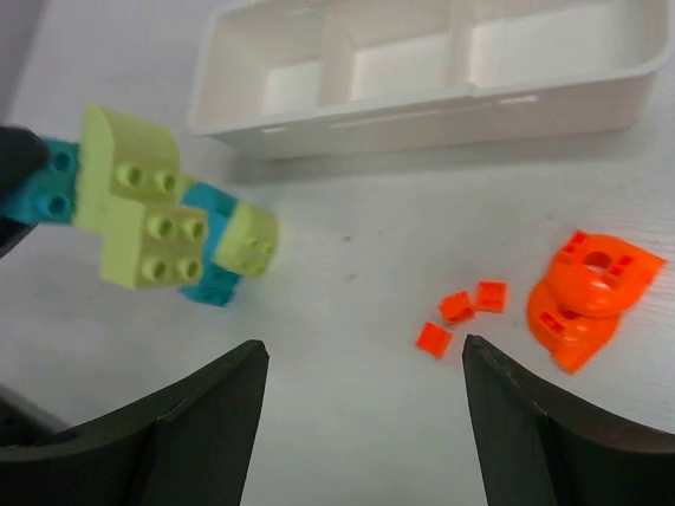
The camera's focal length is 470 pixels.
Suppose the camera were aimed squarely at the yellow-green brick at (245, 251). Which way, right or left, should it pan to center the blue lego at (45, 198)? Left
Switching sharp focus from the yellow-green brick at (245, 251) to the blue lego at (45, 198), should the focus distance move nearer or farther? Nearer
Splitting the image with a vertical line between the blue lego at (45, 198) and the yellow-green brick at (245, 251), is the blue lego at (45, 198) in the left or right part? Left
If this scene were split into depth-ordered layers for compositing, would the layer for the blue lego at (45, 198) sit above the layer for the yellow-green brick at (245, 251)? Yes
